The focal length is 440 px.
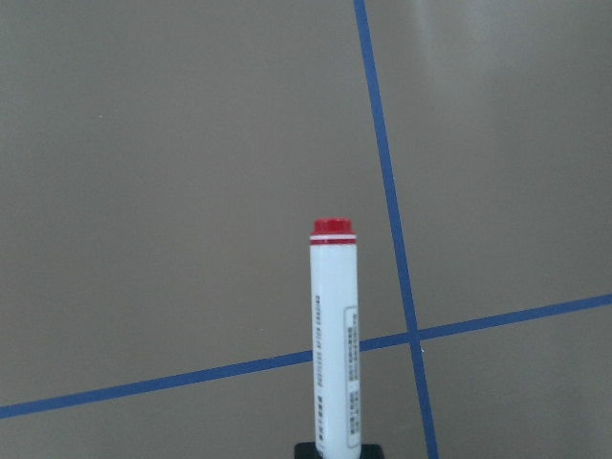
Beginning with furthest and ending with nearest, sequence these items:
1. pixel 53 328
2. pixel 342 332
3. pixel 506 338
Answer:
pixel 506 338, pixel 53 328, pixel 342 332

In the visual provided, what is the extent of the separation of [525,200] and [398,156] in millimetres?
131

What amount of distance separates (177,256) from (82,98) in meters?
0.164

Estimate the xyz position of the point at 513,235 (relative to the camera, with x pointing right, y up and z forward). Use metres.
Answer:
(0.199, -0.004, 0.426)

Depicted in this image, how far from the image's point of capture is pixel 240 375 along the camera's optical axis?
0.404 metres

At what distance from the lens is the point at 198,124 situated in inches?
15.88

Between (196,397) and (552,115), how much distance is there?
16.92 inches

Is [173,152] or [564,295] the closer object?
[173,152]

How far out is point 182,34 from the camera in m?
0.403

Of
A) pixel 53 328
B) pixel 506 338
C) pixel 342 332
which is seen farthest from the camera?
pixel 506 338

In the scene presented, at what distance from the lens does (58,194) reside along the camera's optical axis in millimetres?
392

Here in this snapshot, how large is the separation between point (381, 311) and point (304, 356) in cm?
8.2

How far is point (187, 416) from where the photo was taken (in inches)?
15.74

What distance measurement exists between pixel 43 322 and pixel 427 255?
13.87 inches

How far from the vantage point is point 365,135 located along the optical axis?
0.416m

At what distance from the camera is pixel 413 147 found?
0.420m

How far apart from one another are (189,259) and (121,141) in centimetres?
12.2

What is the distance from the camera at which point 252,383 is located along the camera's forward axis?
40.5 centimetres

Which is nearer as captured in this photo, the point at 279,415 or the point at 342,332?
the point at 342,332

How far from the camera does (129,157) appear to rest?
0.398 m

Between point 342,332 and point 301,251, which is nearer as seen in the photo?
point 342,332

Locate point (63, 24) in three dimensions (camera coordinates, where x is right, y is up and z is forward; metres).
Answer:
(-0.217, 0.185, 0.395)

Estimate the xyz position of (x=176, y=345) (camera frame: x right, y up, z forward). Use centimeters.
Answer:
(-11.7, -10.3, 39.9)
